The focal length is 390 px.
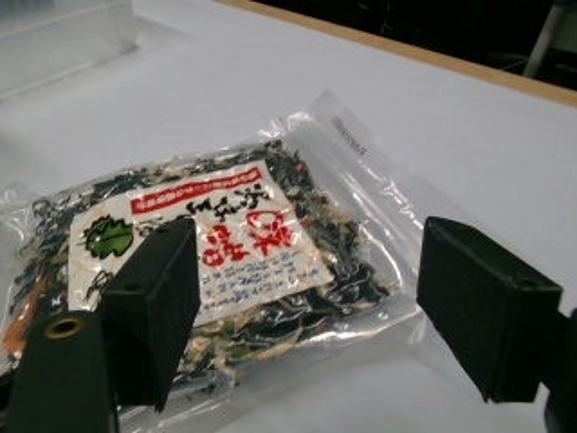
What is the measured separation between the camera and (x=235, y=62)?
390 mm

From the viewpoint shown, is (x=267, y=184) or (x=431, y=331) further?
(x=267, y=184)

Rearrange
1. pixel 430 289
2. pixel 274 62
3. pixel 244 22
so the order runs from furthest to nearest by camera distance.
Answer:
pixel 244 22 > pixel 274 62 > pixel 430 289

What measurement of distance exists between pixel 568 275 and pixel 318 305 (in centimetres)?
13.8

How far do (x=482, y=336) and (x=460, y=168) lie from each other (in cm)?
21.5

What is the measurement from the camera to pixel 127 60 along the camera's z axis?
396 mm

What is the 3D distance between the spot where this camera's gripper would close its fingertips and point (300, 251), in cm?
8.2

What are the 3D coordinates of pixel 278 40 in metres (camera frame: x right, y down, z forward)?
(-0.011, -0.192, 0.426)

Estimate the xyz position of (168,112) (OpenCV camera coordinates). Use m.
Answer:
(-0.100, -0.087, 0.324)

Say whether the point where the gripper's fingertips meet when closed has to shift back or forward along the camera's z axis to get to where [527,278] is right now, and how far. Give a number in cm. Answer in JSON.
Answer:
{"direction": "back", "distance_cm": 4.1}

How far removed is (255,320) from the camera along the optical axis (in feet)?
0.553

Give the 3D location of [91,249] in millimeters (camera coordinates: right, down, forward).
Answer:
(-101, 17, 197)

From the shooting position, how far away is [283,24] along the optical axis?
18.13 inches

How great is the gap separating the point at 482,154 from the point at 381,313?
16.4 centimetres

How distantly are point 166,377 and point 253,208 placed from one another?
143mm

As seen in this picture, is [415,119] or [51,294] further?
[415,119]

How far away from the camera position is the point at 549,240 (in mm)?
226

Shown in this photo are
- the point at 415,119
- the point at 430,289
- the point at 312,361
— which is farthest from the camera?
the point at 415,119

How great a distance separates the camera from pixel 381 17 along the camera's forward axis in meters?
1.669

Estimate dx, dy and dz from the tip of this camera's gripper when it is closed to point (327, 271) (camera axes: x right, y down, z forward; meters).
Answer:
(0.013, 0.017, 0.074)

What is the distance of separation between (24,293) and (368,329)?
0.166 metres

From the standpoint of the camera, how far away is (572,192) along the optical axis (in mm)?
253

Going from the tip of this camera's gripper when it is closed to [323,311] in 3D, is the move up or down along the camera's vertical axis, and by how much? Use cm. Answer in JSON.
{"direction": "down", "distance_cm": 3.3}

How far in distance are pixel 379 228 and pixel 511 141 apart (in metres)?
0.137

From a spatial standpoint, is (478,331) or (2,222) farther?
(2,222)

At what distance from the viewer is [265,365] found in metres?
0.172

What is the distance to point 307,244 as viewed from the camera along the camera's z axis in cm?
19.7
